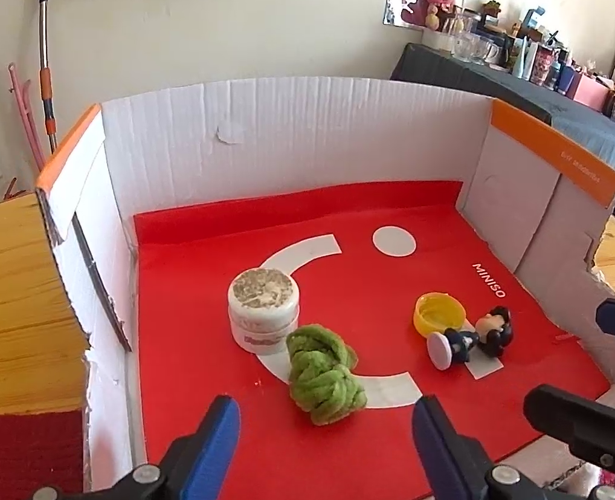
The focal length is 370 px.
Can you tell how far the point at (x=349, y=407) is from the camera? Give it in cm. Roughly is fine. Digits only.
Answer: 14
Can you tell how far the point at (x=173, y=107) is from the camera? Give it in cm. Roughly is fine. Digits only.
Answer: 20
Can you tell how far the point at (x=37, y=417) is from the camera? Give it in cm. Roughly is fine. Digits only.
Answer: 14
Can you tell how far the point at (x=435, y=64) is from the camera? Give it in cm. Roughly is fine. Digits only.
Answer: 98
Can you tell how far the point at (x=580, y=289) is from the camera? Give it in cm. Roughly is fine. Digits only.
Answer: 19
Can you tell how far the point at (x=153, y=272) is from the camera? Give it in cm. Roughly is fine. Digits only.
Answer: 22
